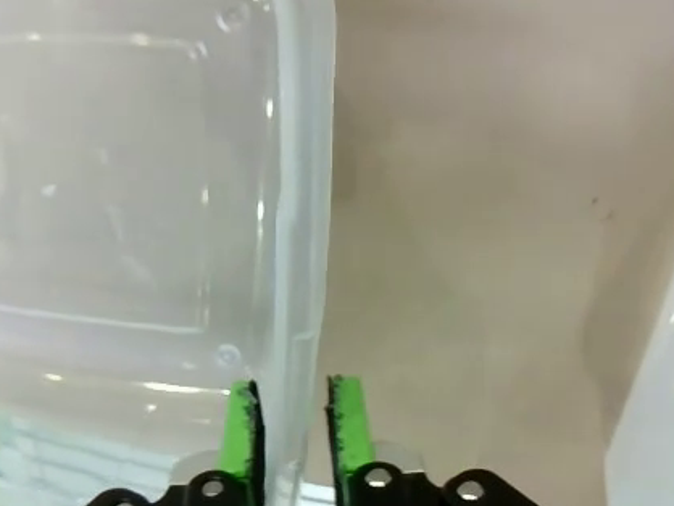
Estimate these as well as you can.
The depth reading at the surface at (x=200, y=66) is 17.9cm.
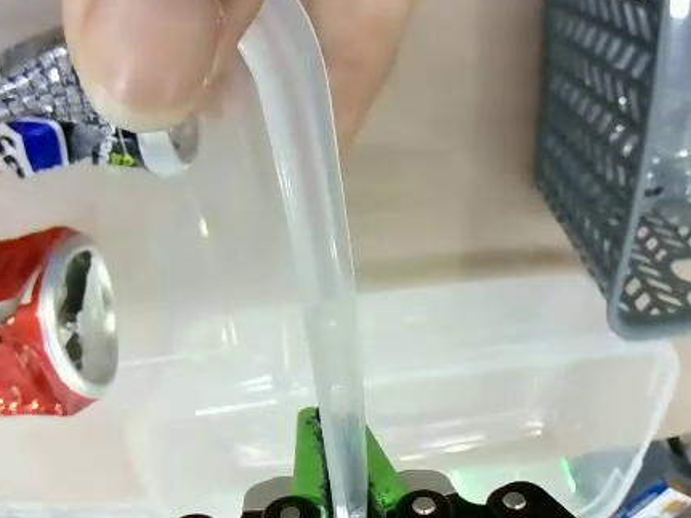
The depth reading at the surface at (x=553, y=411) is 45.6cm.
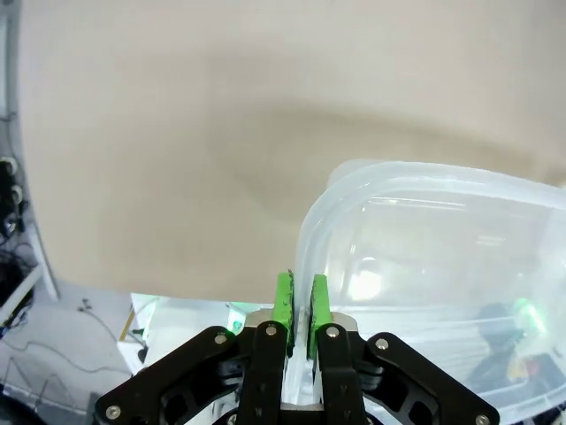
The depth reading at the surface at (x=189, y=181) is 30.7cm.
